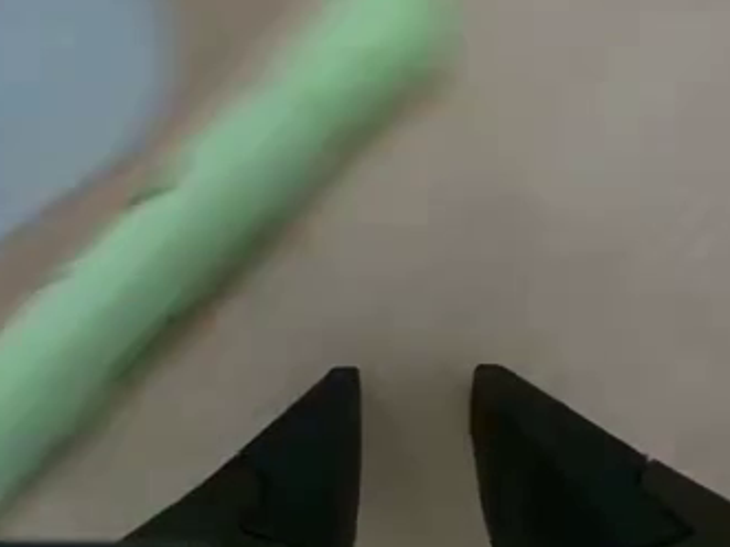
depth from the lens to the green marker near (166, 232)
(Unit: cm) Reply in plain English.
The camera is 11.5 centimetres from the green marker near (166, 232).
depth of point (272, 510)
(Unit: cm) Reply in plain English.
The camera is 6.2 centimetres from point (272, 510).
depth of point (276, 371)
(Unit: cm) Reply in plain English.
The camera is 11.4 centimetres from point (276, 371).
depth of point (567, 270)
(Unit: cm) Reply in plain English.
The camera is 11.9 centimetres from point (567, 270).
